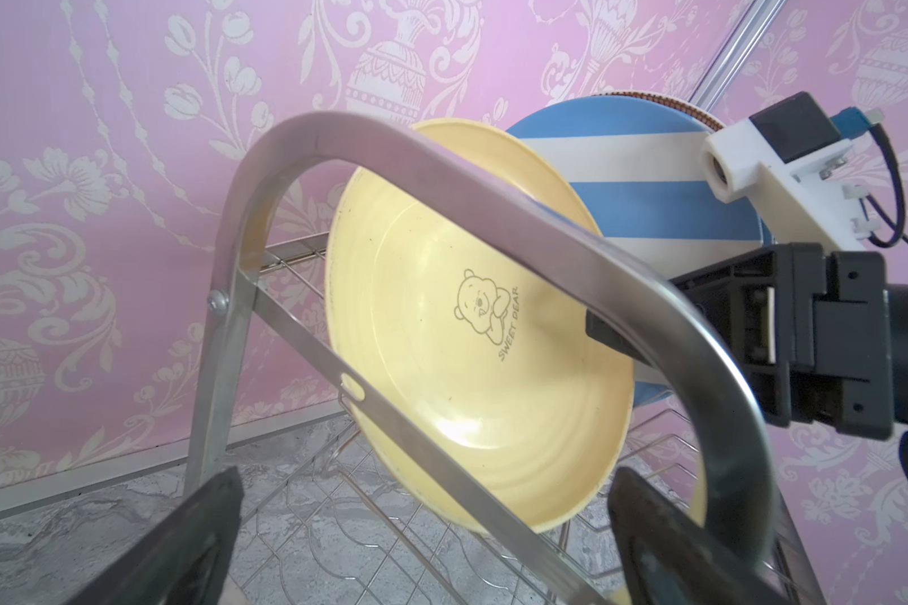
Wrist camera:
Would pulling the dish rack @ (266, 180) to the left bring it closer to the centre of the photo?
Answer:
no
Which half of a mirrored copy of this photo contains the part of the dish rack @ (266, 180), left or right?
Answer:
right
